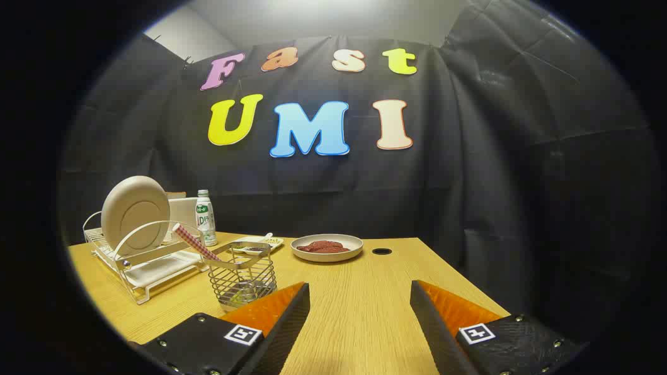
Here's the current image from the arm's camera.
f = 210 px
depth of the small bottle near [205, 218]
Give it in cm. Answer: Maybe 58.2 cm.
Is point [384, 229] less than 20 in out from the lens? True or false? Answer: false
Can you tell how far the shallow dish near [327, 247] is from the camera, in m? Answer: It's about 0.541 m away.
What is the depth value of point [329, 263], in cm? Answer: Its depth is about 44.4 cm.
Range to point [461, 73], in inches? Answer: 31.0 in, roughly.
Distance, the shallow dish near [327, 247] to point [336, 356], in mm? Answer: Best guess: 401 mm.
